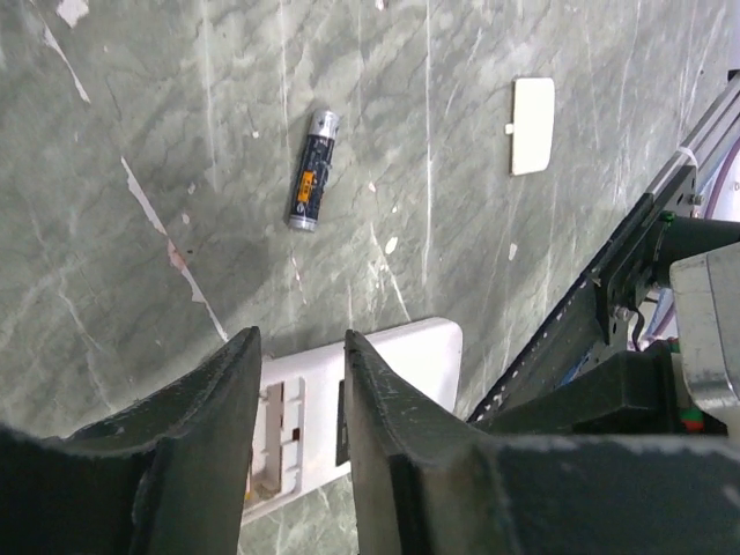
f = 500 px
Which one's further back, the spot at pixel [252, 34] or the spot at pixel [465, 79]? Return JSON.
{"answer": "spot at pixel [465, 79]"}
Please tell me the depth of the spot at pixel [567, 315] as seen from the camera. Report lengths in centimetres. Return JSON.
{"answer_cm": 37.1}
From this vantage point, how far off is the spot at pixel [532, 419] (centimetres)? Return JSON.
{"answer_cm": 20.9}
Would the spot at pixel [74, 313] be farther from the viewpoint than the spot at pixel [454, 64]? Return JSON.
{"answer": false}
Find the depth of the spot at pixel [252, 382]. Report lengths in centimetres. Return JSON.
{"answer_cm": 12.6}
